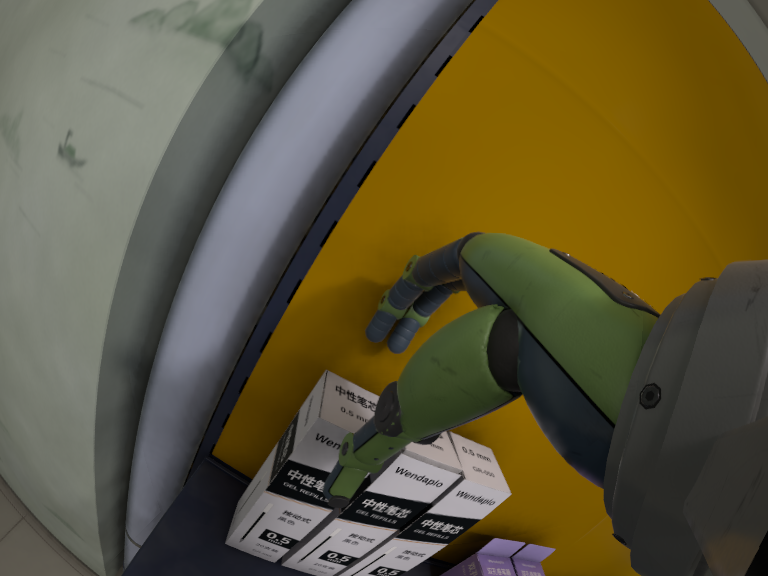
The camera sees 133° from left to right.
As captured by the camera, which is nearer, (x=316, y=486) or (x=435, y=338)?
(x=435, y=338)

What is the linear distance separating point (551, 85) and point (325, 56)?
0.680 ft

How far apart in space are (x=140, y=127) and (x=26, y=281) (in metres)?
0.295

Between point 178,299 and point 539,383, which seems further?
point 178,299

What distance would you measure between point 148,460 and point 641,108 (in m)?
0.755

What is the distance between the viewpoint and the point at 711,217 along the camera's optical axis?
203mm

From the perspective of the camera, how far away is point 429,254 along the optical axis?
0.162 m

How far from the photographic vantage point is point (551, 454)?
0.855 feet

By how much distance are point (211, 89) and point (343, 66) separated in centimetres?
12.4

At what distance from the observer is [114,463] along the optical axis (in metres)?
0.385

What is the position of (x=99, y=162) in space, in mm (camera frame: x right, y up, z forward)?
(-275, 121, 220)

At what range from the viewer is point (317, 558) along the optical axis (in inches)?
8.32

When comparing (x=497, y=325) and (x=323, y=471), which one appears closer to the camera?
(x=497, y=325)

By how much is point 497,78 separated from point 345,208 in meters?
0.148

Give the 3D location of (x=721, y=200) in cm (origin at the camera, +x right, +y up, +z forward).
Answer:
(33.8, 8.8, 19.8)

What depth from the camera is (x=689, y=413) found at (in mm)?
27

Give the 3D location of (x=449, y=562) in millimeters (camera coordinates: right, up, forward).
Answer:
(80, -337, 303)

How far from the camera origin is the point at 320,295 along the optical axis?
0.236 metres

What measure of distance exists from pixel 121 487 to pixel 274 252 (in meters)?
0.643

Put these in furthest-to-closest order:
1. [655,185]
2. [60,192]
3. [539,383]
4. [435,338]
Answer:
[60,192] > [655,185] > [435,338] > [539,383]

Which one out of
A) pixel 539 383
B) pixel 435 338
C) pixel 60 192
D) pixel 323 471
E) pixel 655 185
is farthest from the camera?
pixel 60 192

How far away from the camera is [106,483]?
37.1 cm

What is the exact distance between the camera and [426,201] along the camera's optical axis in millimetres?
219
